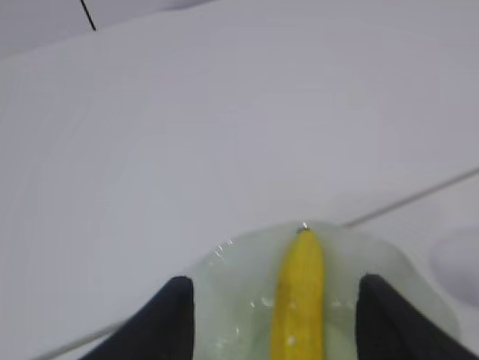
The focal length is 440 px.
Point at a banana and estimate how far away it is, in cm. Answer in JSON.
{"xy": [297, 350], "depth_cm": 32.1}
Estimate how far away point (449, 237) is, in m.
0.418
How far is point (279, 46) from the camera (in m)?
0.675
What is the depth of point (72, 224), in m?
0.483
